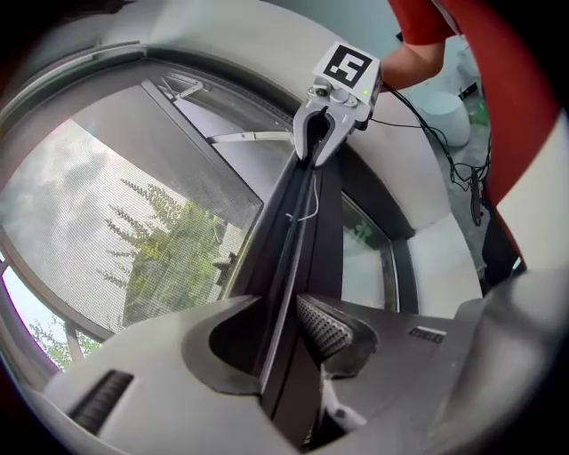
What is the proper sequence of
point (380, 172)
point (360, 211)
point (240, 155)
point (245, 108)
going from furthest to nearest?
point (360, 211), point (240, 155), point (380, 172), point (245, 108)

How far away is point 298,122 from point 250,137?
0.882 feet

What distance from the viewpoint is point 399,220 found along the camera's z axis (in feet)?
1.76

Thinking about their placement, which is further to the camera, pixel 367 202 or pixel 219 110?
pixel 367 202

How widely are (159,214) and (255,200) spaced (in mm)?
378

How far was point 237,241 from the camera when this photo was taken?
0.50 metres

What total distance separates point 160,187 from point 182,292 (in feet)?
1.08

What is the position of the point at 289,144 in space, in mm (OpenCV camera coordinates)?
(20, -271, 395)

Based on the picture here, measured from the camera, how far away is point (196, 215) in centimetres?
40.3

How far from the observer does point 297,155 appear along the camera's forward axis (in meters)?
0.22

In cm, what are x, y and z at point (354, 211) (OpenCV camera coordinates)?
(33.4, -7.8, 58.5)

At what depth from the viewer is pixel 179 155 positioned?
0.37m

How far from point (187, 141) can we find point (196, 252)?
0.42 meters

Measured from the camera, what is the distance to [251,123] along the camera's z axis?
14.31 inches

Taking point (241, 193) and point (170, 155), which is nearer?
point (170, 155)

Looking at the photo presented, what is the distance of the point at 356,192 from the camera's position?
0.51m

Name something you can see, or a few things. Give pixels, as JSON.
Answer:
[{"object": "thin white cord", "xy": [316, 203]}]

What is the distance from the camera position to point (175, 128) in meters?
0.35
